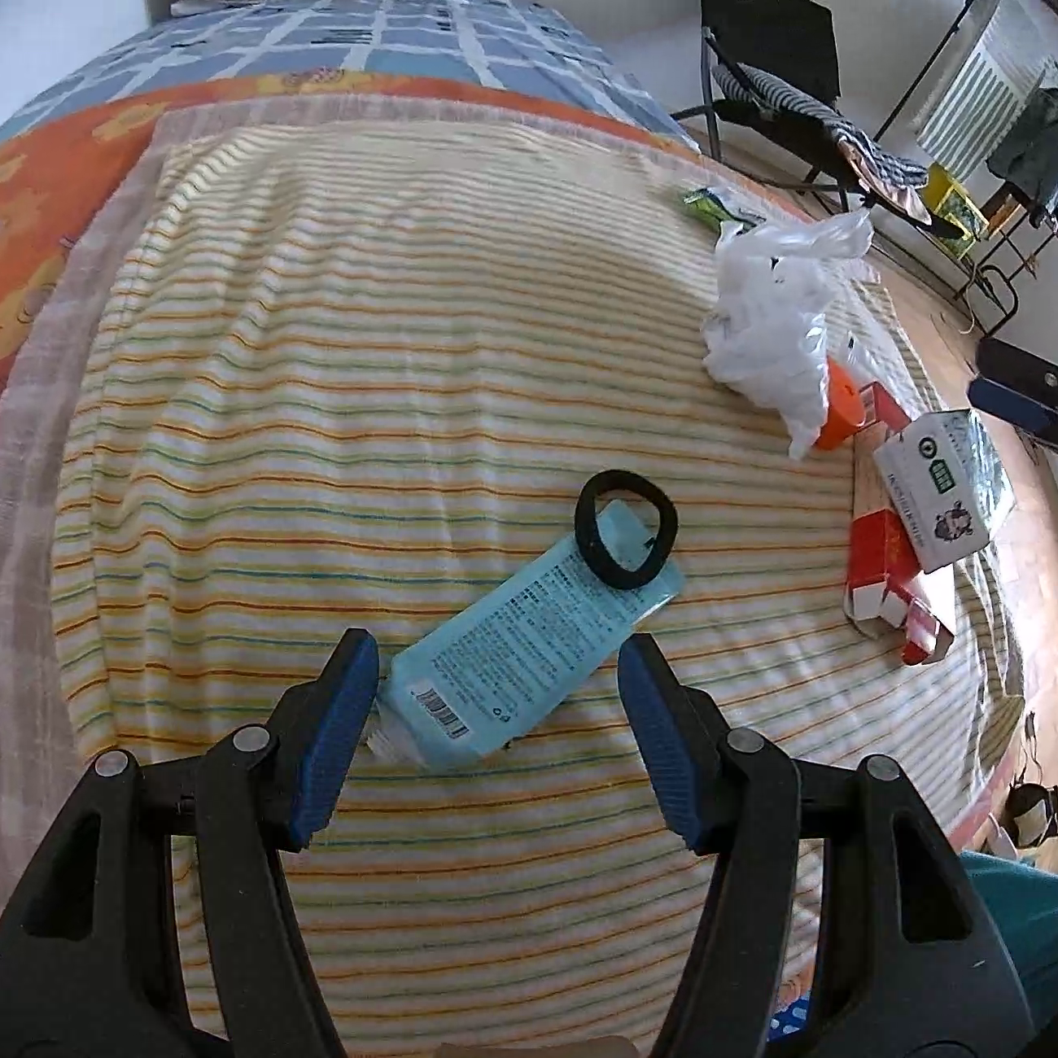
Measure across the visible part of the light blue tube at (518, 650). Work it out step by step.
Real size ~ 3.5 cm
Endpoints: (482, 598), (557, 704)
Size in pixels = sqrt((557 - 482)**2 + (704 - 598)**2) = 130 px
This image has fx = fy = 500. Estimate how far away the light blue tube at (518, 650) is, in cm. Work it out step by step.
Depth = focal length * real size / size in pixels = 500 * 3.5 / 130 = 13.5 cm
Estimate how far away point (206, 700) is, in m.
0.11
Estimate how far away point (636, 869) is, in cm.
12.0
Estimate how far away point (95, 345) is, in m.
0.14
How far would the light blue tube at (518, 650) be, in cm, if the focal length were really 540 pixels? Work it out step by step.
Depth = focal length * real size / size in pixels = 540 * 3.5 / 130 = 14.5 cm
